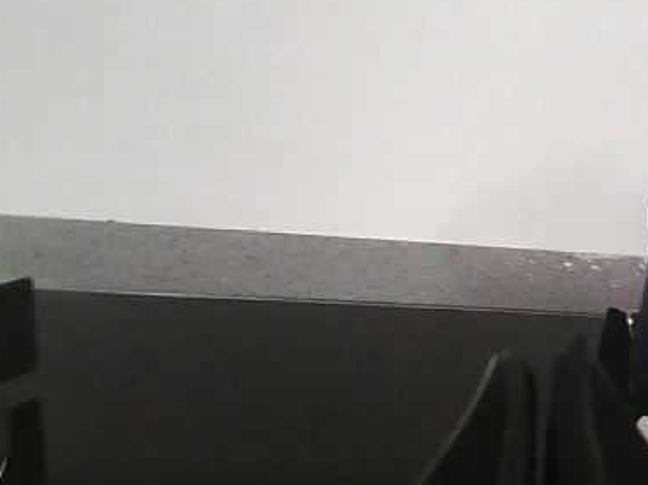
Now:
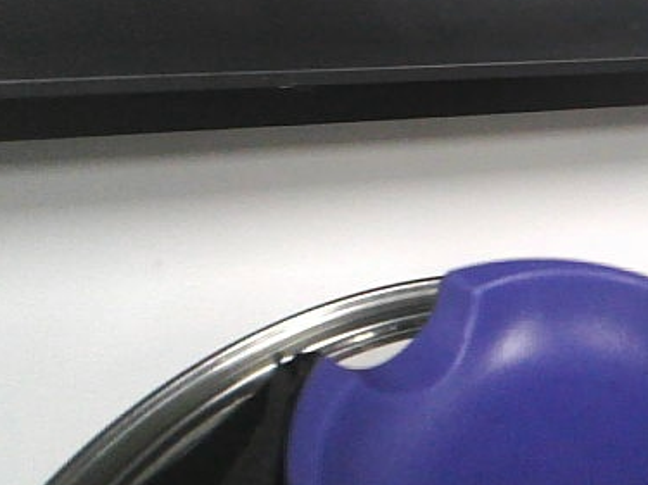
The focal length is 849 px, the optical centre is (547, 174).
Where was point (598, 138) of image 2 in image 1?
out of view
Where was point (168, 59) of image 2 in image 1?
out of view
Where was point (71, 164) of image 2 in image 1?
out of view
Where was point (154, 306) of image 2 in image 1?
out of view
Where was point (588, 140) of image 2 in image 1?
out of view
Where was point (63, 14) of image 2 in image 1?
out of view
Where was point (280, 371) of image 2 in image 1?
on the gripper
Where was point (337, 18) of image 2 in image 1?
out of view
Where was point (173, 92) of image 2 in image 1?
out of view
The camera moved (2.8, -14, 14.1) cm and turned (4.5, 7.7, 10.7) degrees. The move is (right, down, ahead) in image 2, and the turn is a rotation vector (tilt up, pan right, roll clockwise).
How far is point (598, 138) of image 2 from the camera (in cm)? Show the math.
In image 1: out of view, so can't triangulate
Depth by eye ≈ 43.8 cm
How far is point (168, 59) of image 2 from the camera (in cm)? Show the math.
In image 1: out of view, so can't triangulate
Depth by eye ≈ 31.7 cm
